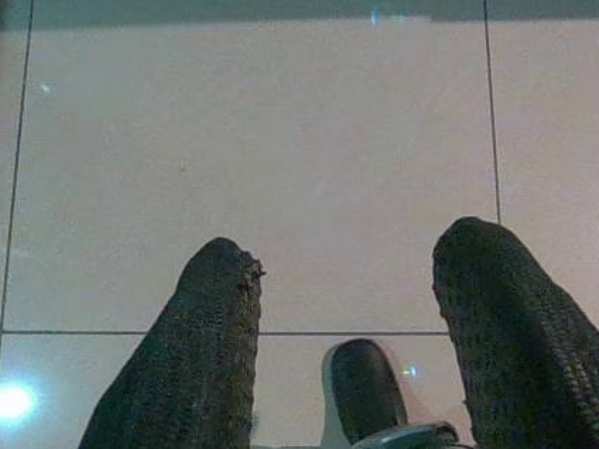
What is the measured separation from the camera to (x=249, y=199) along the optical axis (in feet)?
2.15

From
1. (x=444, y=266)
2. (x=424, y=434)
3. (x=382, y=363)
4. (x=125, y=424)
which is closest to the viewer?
(x=125, y=424)

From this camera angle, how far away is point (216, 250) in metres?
0.09

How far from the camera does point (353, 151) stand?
65.4 cm

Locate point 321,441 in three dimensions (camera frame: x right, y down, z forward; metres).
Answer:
(0.023, 0.237, 0.614)

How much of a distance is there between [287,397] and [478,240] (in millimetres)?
569

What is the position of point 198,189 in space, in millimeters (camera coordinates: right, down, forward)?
(-119, -39, 659)

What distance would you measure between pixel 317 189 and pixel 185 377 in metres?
0.59

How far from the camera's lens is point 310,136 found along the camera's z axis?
0.66m

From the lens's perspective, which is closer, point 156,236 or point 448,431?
point 448,431

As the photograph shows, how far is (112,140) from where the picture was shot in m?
0.67

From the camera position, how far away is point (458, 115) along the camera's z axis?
0.65m

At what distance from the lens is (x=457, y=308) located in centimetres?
9.2

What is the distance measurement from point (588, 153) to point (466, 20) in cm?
21.0

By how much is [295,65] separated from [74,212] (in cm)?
31.3

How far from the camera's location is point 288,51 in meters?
0.68

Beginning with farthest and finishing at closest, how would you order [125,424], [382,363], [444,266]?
[382,363]
[444,266]
[125,424]

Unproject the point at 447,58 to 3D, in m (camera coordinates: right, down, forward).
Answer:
(0.172, -0.194, 0.661)

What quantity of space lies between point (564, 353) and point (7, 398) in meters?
0.70

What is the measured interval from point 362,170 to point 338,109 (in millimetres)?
78

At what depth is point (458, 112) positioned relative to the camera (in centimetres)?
65.1

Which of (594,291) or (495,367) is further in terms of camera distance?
(594,291)

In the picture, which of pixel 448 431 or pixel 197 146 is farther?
pixel 197 146
